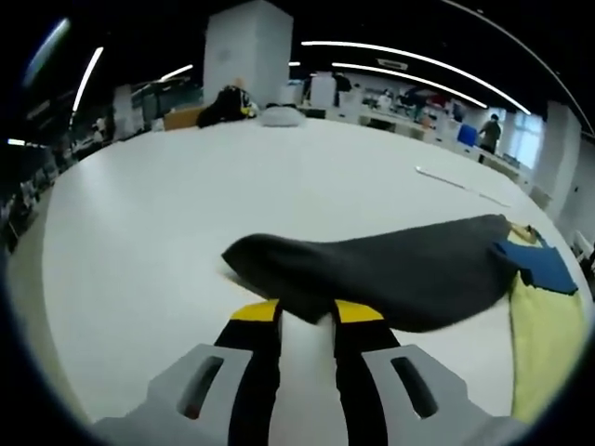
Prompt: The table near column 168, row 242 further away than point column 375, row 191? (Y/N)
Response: N

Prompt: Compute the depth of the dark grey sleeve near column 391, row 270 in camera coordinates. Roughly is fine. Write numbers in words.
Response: fifteen centimetres

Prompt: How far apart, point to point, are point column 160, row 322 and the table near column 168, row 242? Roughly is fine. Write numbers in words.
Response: nine centimetres

